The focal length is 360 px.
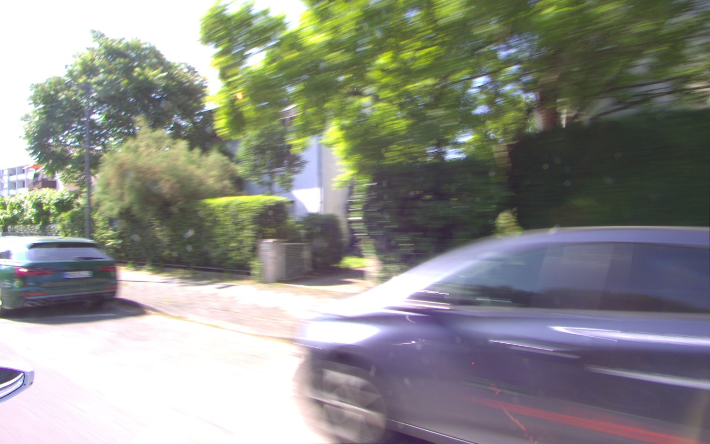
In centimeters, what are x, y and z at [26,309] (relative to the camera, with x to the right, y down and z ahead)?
(-635, 149, 701)

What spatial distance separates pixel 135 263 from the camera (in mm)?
13936

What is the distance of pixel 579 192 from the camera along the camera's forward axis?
19.4 feet

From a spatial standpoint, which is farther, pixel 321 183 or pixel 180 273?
pixel 321 183

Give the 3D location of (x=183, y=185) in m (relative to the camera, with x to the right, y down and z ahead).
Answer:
(-5.74, -1.39, 12.14)

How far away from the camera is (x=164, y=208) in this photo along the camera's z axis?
12454 millimetres

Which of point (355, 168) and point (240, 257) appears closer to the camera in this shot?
point (355, 168)

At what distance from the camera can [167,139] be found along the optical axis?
1263 centimetres

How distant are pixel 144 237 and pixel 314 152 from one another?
26.9ft

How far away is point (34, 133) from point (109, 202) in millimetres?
8445

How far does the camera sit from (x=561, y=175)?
19.7ft

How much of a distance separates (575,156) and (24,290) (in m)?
9.51

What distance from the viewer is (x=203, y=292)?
8.54 metres

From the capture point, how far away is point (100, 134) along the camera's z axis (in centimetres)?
1646

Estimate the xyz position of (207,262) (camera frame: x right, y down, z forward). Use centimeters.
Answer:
(-490, 107, 1206)

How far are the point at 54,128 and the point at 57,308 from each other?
14.6 metres

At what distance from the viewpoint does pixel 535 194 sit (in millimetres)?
6301

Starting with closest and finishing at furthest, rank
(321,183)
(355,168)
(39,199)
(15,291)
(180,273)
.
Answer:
(15,291), (355,168), (180,273), (321,183), (39,199)

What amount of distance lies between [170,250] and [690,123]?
13.4 m

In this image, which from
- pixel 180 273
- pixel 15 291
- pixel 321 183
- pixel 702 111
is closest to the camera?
pixel 702 111

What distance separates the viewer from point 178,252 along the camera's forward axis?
12.2m

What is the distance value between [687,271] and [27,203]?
29.4 m
